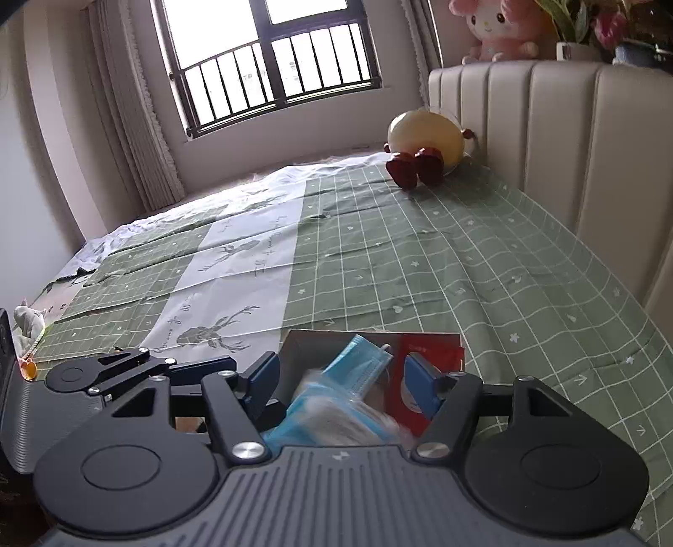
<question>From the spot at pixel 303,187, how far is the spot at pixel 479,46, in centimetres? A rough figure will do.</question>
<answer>roughly 92 centimetres</answer>
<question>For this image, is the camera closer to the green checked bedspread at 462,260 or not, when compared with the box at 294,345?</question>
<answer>No</answer>
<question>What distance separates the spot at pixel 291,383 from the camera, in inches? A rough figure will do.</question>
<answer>It's roughly 14 inches from the lens.</answer>
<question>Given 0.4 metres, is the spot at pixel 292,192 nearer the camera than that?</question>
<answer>No</answer>
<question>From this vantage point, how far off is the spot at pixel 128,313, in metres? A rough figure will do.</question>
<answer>About 0.61 metres from the camera.</answer>
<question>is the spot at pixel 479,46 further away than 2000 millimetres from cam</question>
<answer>No</answer>
